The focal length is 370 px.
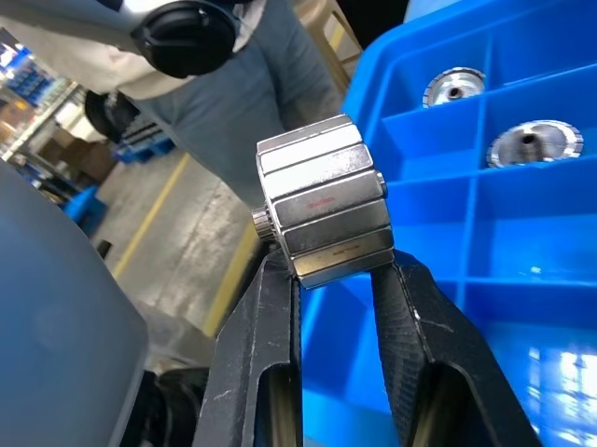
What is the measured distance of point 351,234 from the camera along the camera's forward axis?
7.9 cm

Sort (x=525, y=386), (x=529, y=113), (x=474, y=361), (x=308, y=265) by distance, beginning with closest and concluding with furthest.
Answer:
(x=474, y=361), (x=308, y=265), (x=525, y=386), (x=529, y=113)

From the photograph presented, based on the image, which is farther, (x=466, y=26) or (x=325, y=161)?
(x=466, y=26)

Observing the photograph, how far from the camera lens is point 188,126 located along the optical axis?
63.3 centimetres

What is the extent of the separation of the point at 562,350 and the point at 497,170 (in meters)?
0.07

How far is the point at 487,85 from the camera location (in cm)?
18.7

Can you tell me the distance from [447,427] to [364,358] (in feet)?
0.36

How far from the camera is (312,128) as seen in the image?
8.7 cm

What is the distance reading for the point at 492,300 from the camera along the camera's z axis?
14.4 centimetres

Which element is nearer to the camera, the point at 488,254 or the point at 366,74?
the point at 488,254

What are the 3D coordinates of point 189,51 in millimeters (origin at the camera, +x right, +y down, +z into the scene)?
(-70, -118, 245)

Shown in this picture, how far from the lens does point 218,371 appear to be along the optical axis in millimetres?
63

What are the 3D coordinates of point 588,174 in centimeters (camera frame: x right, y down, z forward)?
(11.3, -2.0, 14.0)

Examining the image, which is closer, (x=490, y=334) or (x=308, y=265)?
(x=308, y=265)

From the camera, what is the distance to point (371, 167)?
3.11 inches

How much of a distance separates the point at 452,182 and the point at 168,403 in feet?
0.97

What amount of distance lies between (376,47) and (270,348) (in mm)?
217

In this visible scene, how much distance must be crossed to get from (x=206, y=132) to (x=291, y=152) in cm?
60.3

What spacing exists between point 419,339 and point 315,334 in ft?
0.30

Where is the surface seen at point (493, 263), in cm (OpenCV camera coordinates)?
(8.9, 1.6, 16.3)

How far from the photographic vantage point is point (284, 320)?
7.0 cm

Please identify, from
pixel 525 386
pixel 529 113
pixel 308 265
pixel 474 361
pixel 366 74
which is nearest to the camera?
pixel 474 361

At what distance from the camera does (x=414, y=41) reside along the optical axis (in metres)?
0.21
